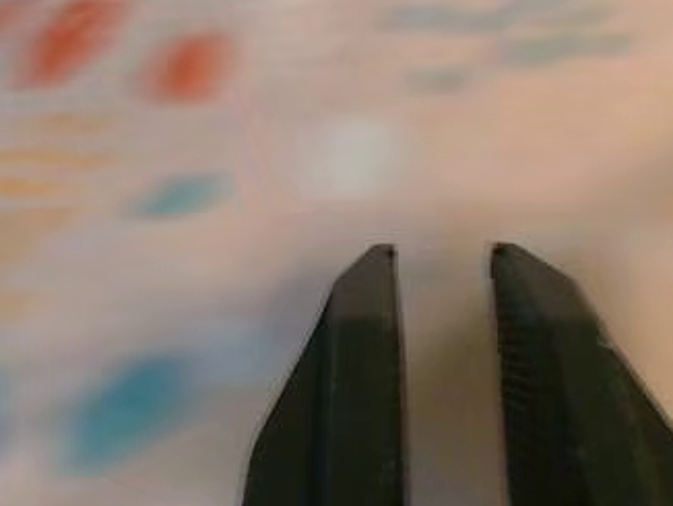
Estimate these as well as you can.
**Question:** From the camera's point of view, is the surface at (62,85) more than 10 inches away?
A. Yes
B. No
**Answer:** B

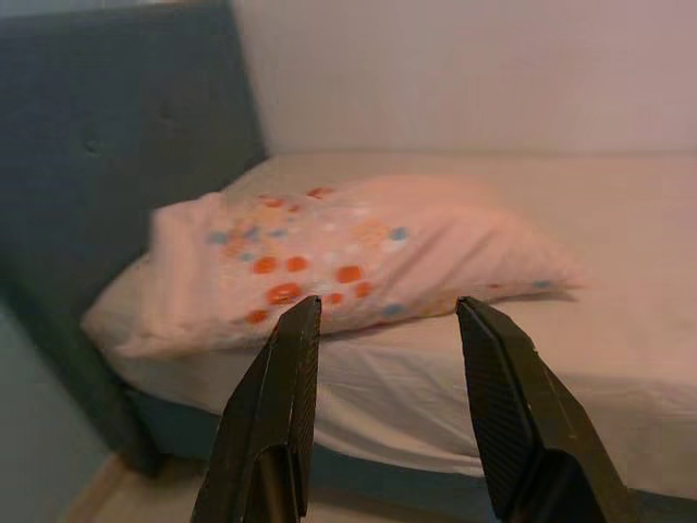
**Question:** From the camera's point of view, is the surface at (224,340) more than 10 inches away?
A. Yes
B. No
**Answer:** A

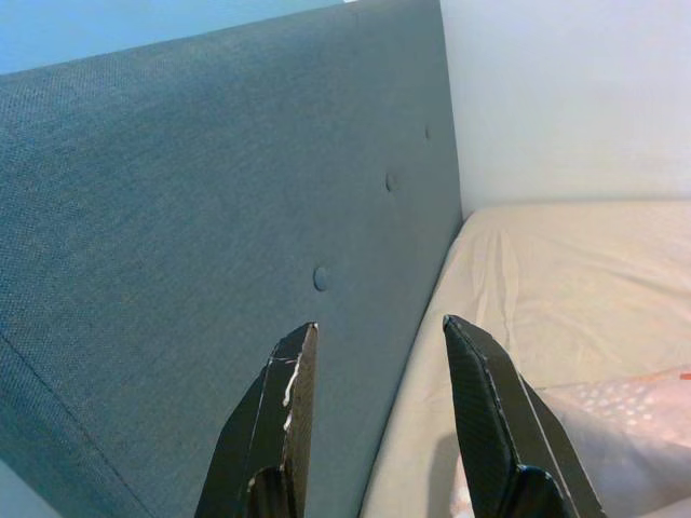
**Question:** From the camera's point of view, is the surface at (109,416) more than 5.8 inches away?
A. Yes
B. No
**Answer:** A

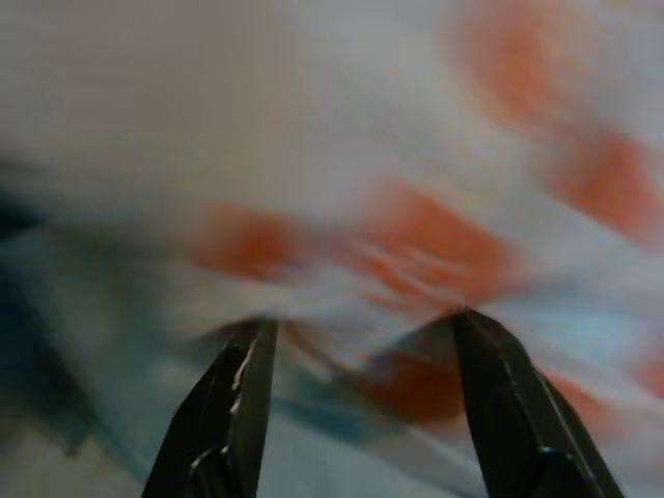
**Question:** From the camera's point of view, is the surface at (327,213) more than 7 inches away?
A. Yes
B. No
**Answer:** B

